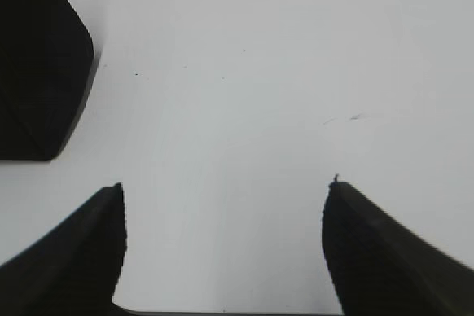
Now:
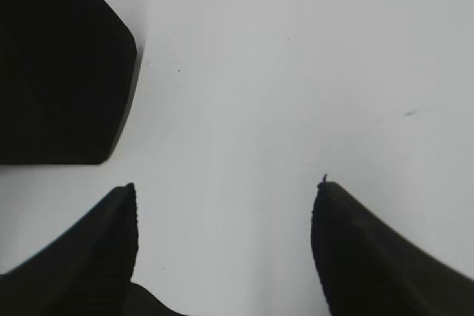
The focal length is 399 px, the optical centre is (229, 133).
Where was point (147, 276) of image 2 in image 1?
hidden
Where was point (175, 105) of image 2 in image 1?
[131, 105]
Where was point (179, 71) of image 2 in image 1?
[137, 74]
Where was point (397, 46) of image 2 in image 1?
[343, 57]
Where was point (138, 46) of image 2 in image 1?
[96, 50]
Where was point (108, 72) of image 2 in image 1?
[64, 67]
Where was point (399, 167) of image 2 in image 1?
[347, 162]
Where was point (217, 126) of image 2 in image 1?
[173, 125]
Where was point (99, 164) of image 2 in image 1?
[48, 161]
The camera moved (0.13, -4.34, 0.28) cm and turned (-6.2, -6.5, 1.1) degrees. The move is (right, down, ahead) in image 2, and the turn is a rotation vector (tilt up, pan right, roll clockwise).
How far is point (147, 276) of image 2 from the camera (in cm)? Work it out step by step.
In image 1: hidden, so can't triangulate
Estimated depth ≈ 34.3 cm
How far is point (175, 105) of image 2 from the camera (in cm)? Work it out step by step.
In image 1: (131, 105)
Lens distortion: small
With the camera's turn undone = (131, 105) rotated by (6.2, 6.5, -1.1) degrees = (176, 64)
Disparity in y = 64 − 105 = -41 px
Pixels from centre = 64 − 133 = -69 px
Depth = (focal length × move down − pixels from centre × move ahead) ÷ disparity = (399 × (-4.34) − (-69) × 0.28) ÷ (-41) = (-1731.66 − (-19.32)) ÷ (-41) = -1712.34 ÷ (-41) = 41.8 cm
